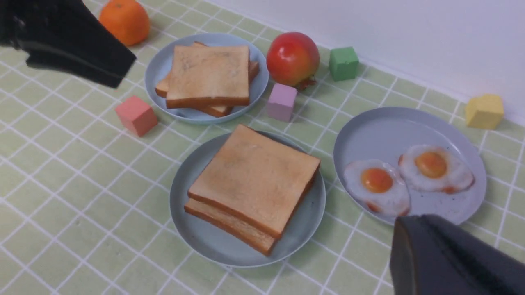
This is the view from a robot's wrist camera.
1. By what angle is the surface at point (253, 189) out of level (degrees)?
3
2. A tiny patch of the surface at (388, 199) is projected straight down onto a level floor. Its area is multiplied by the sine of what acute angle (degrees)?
83
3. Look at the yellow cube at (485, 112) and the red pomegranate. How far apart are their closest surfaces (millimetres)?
212
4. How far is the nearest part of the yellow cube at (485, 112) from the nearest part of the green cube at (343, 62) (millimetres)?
160
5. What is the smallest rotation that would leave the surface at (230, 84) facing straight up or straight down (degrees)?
1
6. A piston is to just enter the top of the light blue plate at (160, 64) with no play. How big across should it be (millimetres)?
175
